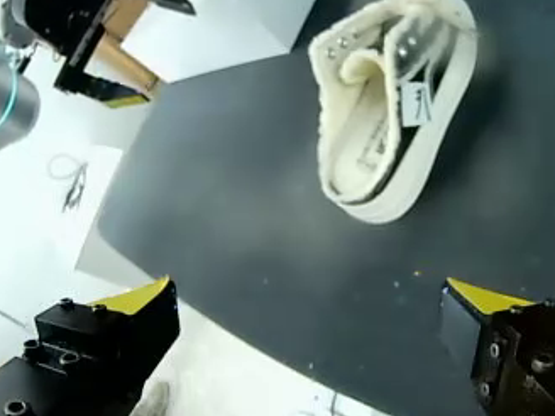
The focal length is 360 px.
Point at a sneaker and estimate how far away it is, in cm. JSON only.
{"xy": [395, 65], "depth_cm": 25.2}
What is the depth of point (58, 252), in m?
1.247
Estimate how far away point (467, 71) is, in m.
0.303
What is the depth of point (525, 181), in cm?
23.7
